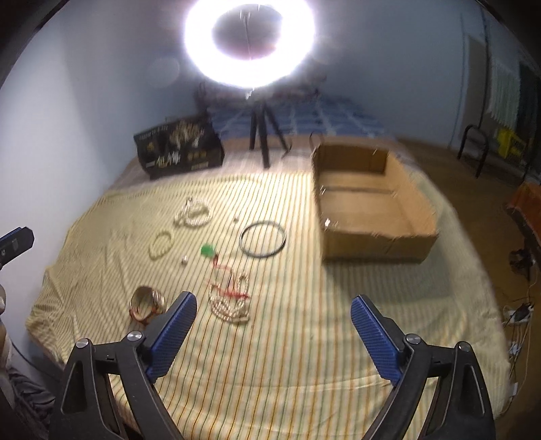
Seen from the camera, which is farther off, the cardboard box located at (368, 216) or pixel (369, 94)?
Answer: Farther: pixel (369, 94)
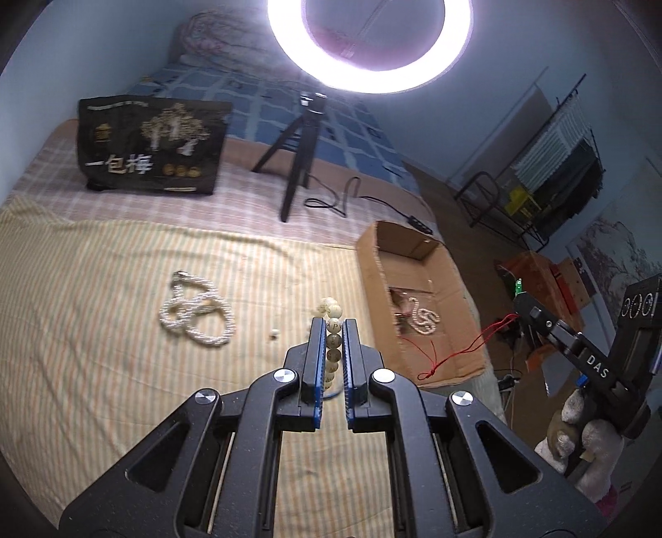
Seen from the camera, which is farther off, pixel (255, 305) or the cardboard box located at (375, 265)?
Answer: Farther: the cardboard box located at (375, 265)
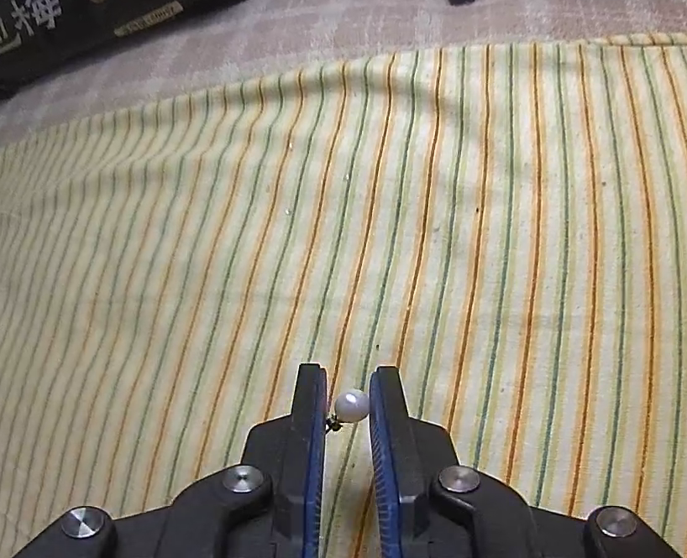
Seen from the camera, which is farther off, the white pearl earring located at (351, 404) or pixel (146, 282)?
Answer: Farther: pixel (146, 282)
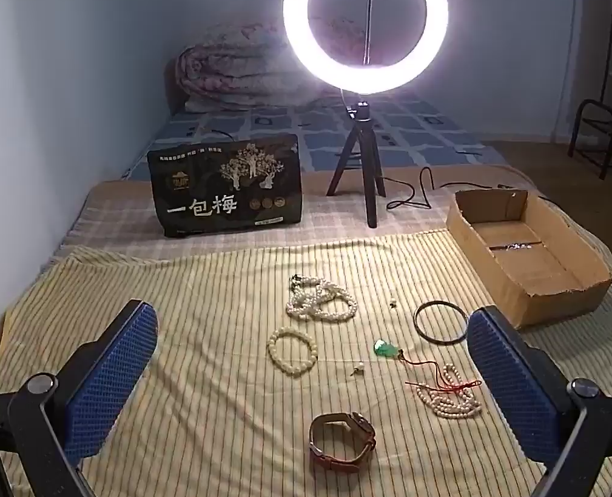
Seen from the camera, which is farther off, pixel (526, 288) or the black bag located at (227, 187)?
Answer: Farther: the black bag located at (227, 187)
